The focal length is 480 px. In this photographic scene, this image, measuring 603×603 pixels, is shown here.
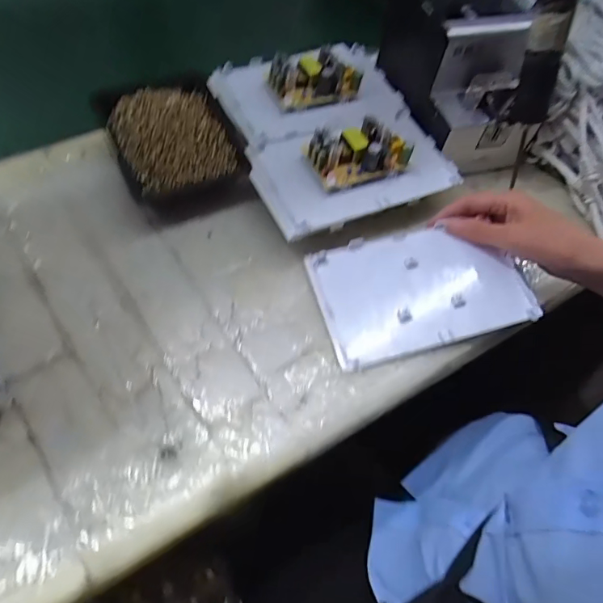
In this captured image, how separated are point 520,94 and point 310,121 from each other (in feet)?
0.710

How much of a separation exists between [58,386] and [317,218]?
263mm

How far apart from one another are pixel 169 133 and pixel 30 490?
32.8 centimetres

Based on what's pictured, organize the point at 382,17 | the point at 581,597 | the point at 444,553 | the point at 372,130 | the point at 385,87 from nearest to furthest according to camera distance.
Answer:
1. the point at 581,597
2. the point at 444,553
3. the point at 372,130
4. the point at 385,87
5. the point at 382,17

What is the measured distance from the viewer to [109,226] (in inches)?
18.34

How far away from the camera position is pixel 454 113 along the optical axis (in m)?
0.511

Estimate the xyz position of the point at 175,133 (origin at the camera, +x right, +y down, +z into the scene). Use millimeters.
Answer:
(-121, -162, 461)

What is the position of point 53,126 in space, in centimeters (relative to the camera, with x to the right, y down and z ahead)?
(-54.4, -38.4, 104.8)

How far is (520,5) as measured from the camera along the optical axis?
0.538 metres

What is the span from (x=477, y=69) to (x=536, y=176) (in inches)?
5.98

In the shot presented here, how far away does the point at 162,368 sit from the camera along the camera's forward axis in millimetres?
404

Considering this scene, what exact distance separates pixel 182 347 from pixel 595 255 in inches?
14.73

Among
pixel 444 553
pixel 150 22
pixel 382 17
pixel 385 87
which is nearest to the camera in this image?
pixel 444 553

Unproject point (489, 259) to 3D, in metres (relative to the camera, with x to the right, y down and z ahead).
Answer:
(0.183, -0.041, 0.465)

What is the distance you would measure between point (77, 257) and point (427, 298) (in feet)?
1.085

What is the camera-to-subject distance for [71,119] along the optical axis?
41.19 inches

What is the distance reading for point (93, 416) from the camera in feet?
1.240

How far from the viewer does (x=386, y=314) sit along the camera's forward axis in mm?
441

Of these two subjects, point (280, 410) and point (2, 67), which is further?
point (2, 67)

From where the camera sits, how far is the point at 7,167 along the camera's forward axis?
490 mm

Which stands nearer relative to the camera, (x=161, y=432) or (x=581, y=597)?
(x=581, y=597)

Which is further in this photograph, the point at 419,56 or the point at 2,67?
the point at 2,67

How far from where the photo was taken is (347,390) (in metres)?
0.410
